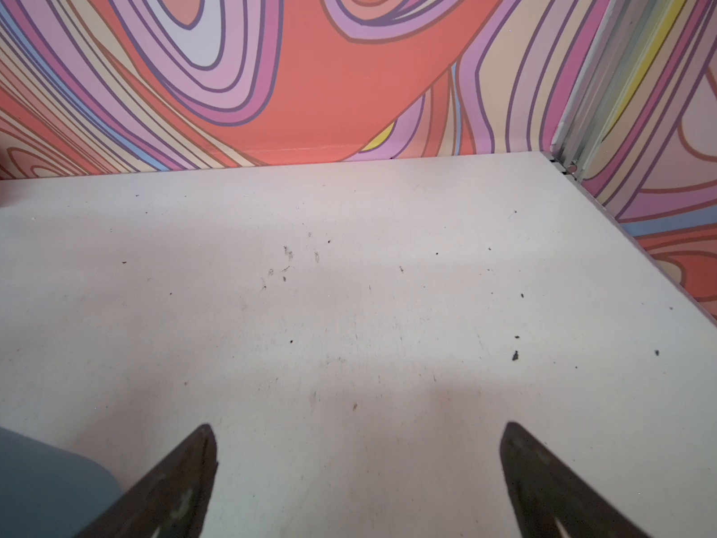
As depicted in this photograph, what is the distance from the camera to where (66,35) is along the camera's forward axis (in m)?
0.329

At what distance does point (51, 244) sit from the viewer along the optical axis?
29.4 cm

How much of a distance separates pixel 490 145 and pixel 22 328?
52.0 cm

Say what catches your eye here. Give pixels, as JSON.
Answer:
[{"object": "blue vase", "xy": [10, 475]}]

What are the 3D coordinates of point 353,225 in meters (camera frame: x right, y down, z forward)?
(-0.005, -0.040, 0.299)

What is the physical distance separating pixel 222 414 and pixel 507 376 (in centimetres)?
17.5

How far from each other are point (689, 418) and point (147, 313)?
35.7 centimetres

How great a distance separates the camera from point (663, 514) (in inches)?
5.58

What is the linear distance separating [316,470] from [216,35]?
16.08 inches

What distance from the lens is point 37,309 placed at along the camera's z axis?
0.783 feet

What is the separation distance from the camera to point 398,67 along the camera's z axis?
0.356 m

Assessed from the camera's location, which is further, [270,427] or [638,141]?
[638,141]

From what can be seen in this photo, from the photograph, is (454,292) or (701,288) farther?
(701,288)

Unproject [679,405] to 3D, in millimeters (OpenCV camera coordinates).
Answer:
(183, 73, 174)

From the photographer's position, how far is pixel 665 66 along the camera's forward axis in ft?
0.975

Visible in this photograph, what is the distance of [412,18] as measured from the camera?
0.329 m

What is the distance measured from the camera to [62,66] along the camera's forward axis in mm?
345

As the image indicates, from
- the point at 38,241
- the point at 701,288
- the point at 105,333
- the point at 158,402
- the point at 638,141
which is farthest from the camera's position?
the point at 638,141
